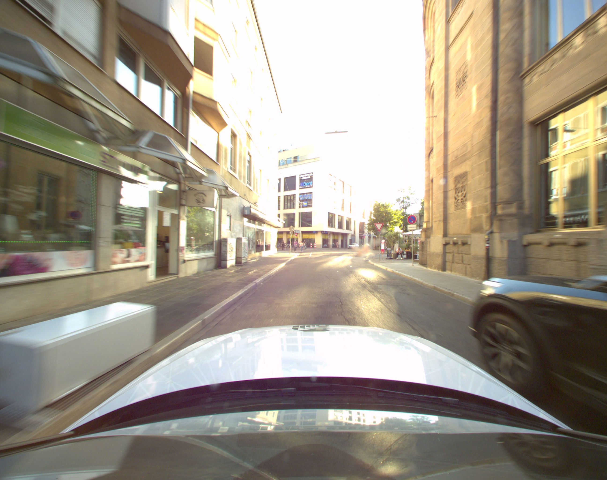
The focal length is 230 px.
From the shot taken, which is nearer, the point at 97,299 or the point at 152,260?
the point at 97,299

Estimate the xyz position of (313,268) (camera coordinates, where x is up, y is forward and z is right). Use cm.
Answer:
(-163, 1259, 30)

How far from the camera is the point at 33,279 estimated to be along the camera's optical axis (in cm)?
389

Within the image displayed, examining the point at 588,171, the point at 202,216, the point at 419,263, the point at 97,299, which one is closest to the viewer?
the point at 97,299

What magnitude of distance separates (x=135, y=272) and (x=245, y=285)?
297 centimetres

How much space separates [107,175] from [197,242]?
6.20 m

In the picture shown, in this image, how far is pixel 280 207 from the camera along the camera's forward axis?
183 ft

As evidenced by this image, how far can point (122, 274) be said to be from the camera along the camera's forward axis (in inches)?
225

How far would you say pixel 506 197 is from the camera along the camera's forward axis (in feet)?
25.8

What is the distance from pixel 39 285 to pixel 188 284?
10.5 ft

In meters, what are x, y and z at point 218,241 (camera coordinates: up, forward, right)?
(-0.12, 11.32, -4.45)

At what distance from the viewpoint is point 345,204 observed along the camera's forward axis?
58535mm

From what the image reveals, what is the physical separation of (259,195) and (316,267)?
30.3 ft

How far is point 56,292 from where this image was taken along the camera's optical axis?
4.27 meters

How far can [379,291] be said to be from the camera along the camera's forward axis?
22.7ft

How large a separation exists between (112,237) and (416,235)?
26051mm

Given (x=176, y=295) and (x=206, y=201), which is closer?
(x=176, y=295)

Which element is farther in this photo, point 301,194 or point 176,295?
point 301,194

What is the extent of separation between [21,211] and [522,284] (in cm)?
737

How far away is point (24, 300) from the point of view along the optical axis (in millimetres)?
3781

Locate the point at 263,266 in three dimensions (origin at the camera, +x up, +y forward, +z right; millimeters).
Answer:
(-1536, 12740, -2510)

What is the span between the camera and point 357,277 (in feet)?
31.7

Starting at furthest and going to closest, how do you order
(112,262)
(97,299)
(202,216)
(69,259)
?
1. (202,216)
2. (112,262)
3. (97,299)
4. (69,259)
